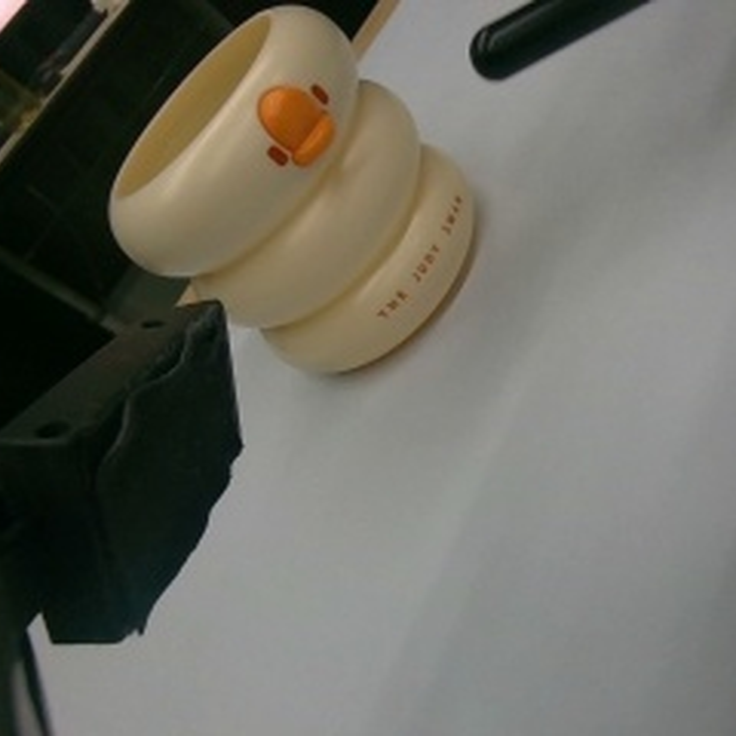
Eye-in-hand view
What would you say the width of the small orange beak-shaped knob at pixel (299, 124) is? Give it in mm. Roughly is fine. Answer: 20
